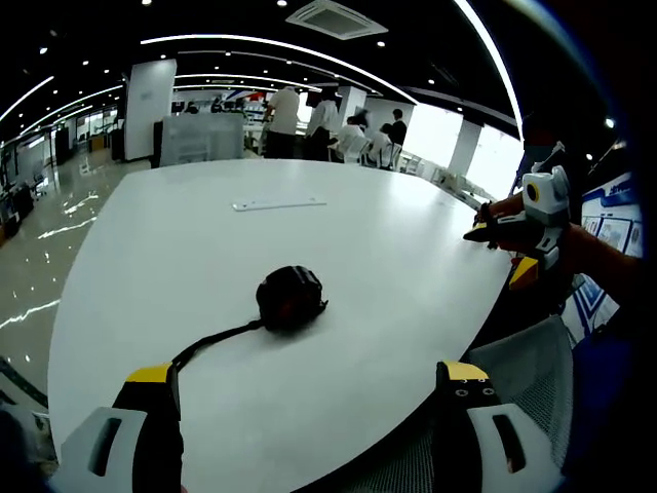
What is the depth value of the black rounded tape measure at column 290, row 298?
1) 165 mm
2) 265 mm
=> 2)
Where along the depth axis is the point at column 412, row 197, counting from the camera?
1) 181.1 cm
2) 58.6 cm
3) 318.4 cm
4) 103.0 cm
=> 4)
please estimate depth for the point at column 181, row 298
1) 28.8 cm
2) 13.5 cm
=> 1)
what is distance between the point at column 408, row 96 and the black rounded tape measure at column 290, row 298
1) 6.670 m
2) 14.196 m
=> 1)
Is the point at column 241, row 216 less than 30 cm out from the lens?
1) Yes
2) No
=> 2)
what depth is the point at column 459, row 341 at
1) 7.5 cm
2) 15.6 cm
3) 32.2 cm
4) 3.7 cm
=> 3)
